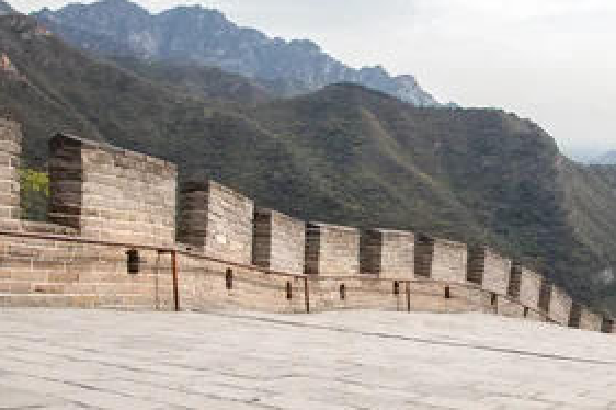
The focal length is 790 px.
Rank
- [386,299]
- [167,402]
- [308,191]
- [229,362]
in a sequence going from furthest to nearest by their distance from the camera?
[308,191] → [386,299] → [229,362] → [167,402]

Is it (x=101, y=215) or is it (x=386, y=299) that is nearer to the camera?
(x=101, y=215)

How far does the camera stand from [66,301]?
8230 mm

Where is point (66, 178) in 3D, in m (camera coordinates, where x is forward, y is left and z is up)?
(8.43, 2.41, 0.25)

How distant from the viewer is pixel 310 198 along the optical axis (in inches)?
1946

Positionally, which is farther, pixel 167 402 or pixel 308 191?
pixel 308 191

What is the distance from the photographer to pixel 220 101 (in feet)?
217

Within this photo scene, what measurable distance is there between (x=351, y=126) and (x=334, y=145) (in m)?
3.73

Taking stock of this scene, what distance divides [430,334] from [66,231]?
4.28 metres

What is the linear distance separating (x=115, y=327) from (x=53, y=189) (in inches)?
84.6

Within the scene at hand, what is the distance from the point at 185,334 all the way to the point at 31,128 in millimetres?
39739

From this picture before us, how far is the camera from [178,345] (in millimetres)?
6158

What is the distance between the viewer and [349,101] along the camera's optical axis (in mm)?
67507

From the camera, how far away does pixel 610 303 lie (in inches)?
1904

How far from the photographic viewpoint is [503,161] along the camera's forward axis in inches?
2508

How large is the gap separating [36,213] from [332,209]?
18.7 metres

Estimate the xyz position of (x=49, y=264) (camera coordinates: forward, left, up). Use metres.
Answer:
(8.11, 2.50, -0.59)

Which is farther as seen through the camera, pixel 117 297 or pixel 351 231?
pixel 351 231

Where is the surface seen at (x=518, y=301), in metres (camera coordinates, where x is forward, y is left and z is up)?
(16.94, -4.63, -2.12)

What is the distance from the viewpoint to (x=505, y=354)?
7.64 metres

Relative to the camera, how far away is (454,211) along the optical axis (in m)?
54.0

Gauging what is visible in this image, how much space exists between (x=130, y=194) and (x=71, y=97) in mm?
48845

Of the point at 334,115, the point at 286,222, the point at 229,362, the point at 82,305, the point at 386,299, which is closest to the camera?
the point at 229,362
